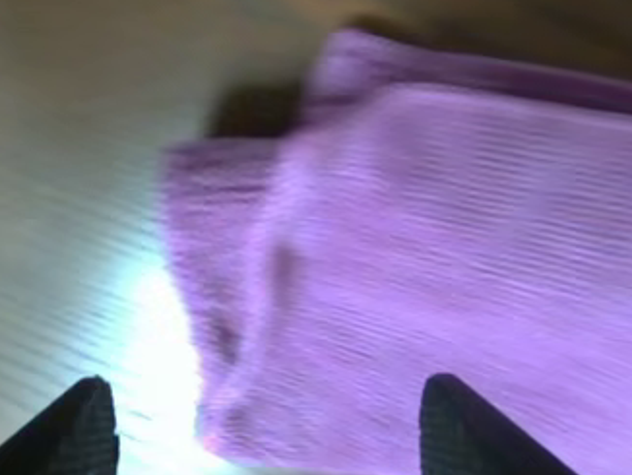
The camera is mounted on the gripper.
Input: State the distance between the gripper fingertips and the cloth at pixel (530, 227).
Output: ~11.3 cm
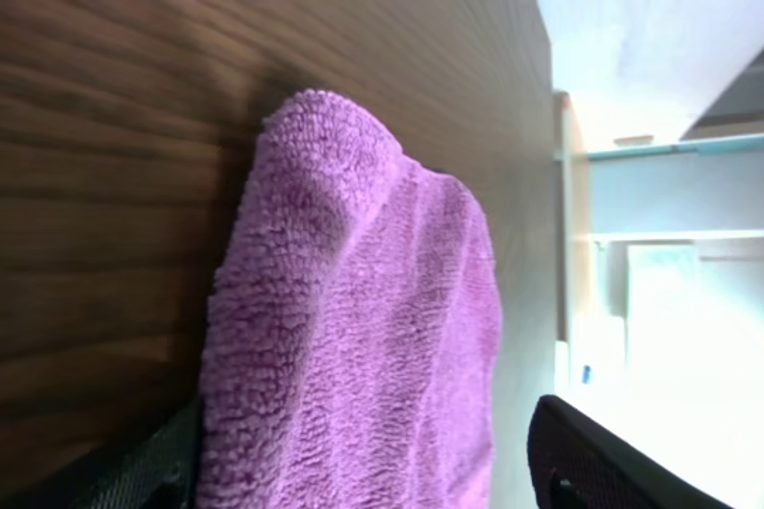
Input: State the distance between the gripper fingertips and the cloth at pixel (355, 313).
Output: ~6.2 cm
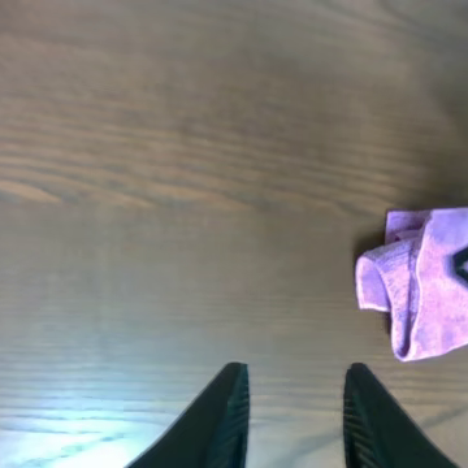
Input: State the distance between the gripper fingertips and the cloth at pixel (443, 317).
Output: ~31.4 cm
